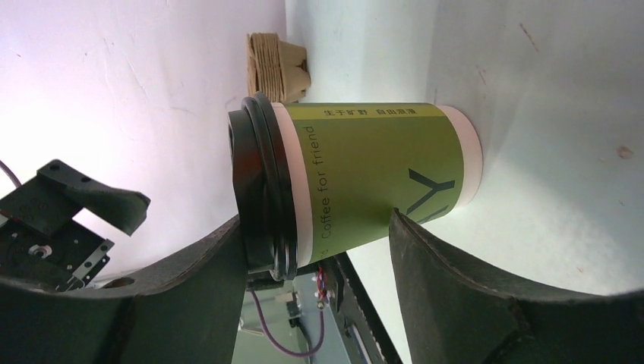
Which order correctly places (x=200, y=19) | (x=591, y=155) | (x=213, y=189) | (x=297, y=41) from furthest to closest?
(x=213, y=189) → (x=200, y=19) → (x=297, y=41) → (x=591, y=155)

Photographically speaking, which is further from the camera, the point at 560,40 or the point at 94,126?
the point at 94,126

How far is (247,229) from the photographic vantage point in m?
0.13

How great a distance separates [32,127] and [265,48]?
49.6 cm

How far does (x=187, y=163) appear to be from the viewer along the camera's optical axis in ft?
2.37

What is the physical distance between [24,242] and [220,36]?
47.2 cm

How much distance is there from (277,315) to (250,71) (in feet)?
2.21

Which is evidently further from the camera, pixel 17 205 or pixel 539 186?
pixel 17 205

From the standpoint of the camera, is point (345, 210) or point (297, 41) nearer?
point (345, 210)

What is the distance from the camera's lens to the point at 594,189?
11.5 centimetres

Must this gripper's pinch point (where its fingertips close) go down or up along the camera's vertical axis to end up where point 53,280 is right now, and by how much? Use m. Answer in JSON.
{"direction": "down", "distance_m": 0.068}

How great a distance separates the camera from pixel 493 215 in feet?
0.54

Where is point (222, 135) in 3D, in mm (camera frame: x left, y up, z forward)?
(223, 103, 716)

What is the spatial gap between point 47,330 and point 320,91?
16.44 inches

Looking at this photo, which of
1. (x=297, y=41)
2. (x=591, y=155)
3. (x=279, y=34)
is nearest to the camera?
(x=591, y=155)

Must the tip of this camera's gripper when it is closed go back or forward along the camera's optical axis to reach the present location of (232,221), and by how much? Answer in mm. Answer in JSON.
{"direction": "back", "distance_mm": 20}

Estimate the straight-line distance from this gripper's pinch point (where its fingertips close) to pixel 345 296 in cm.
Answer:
32.6

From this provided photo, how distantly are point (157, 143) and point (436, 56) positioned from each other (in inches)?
25.37

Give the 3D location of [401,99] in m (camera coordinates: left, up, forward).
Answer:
(-0.055, 0.060, 0.236)

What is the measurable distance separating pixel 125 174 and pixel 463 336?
772 mm

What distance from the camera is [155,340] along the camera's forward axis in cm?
6.2

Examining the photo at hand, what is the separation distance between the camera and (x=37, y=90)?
22.63 inches

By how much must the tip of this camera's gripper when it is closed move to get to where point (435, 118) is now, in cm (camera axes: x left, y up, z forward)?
(-5.7, 4.9, 1.4)

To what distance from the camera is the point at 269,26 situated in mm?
632

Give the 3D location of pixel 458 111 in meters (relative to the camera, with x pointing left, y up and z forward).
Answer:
(-0.073, 0.039, 0.178)

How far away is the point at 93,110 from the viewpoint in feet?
2.02

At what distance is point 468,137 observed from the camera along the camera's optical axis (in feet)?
0.54
